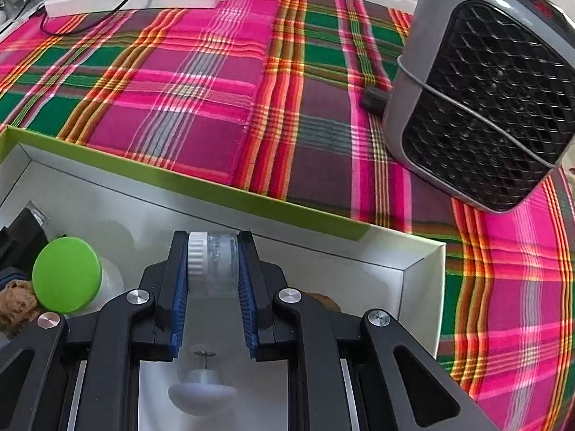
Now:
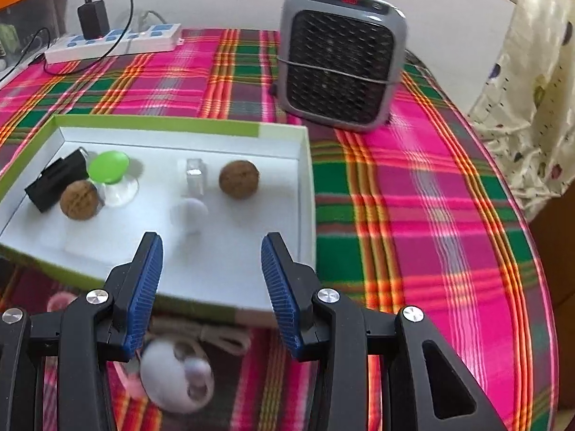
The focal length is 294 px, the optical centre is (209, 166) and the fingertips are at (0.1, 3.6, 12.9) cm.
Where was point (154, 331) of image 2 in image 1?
out of view
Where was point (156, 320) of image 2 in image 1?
out of view
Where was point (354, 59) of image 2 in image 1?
[526, 118]
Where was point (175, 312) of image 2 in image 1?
out of view
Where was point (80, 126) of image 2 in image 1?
[47, 151]
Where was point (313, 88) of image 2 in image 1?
[455, 143]
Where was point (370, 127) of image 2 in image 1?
[502, 214]
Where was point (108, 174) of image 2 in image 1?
[63, 296]
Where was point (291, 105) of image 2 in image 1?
[406, 154]
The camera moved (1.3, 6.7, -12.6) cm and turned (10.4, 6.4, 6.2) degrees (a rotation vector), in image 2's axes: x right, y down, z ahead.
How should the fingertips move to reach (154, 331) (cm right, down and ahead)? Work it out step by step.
Same point in image 1: out of view, so can't triangulate
Estimated depth ≈ 13.9 cm
Right of the camera ≈ -2.9 cm
Down from the camera ≈ 8.9 cm
Offset = (right, down, depth) - fingertips = (-2.9, 8.9, 13.9) - (0.1, 3.6, 12.9) = (-3.0, 5.3, 1.0) cm
Is that point where the fingertips would close? no
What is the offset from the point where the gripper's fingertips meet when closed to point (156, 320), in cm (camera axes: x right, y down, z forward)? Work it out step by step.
Same point in image 1: out of view, so can't triangulate
Estimated depth ≈ 14.4 cm
Right of the camera ≈ -2.9 cm
Down from the camera ≈ 8.5 cm
Offset = (right, down, depth) - fingertips = (-2.9, 8.5, 14.4) - (0.1, 3.6, 12.9) = (-3.0, 4.9, 1.5) cm
Is that point where the fingertips would close? no
